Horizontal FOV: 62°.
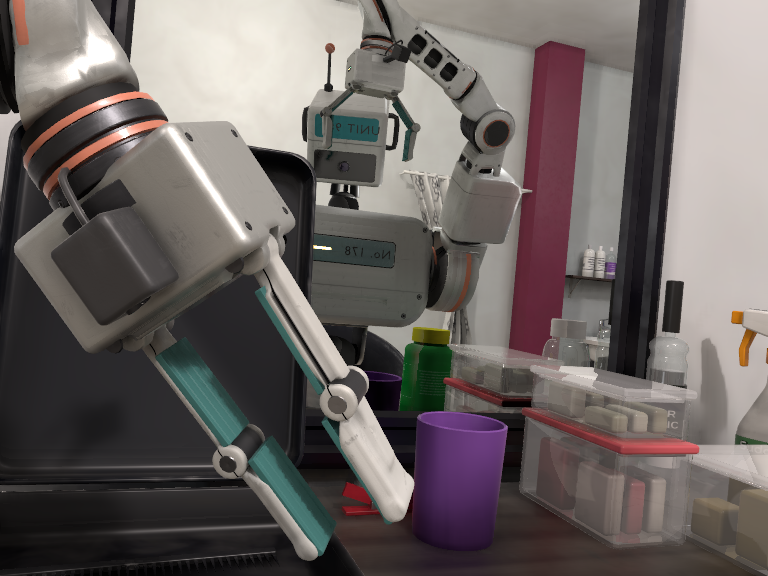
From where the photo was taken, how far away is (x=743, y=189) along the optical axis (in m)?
0.857

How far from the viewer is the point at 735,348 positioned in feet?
2.825

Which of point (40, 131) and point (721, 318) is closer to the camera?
point (40, 131)

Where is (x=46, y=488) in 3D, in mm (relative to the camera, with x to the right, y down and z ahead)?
(-307, 182, 585)

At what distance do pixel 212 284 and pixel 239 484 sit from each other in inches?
16.98

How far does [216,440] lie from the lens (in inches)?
11.95

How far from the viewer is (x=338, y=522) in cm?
57.3

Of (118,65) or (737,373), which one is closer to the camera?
(118,65)

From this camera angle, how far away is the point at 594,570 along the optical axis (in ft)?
1.701

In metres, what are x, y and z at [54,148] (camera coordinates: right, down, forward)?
(-0.132, -0.056, 0.258)

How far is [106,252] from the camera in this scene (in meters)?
0.244

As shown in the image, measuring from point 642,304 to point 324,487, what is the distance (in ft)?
1.424

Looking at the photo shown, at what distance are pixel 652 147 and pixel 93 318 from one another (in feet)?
2.292

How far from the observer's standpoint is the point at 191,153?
25.2cm

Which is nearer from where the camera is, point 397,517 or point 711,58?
point 397,517

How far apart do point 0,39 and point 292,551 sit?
0.392 m

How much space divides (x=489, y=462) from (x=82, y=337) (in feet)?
1.179

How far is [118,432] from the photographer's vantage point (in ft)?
1.747

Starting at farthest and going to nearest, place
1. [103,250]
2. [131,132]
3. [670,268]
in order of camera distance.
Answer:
[670,268], [131,132], [103,250]

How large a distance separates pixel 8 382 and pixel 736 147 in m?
0.877

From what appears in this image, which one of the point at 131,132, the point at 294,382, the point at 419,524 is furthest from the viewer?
the point at 294,382

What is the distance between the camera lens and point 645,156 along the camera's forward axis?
2.551 feet

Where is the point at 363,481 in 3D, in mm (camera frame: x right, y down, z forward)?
(-9, 88, 291)
